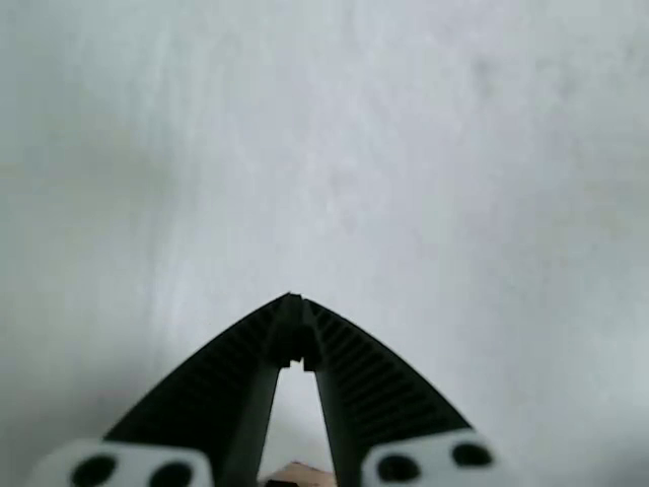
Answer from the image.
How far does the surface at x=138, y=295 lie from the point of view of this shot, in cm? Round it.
20 cm.
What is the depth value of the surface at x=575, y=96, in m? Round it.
0.19 m.
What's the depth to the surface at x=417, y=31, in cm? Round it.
18 cm.
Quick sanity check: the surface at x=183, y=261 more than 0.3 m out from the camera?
No.
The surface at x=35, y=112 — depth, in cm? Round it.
19 cm.
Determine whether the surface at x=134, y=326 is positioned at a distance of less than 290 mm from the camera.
Yes.
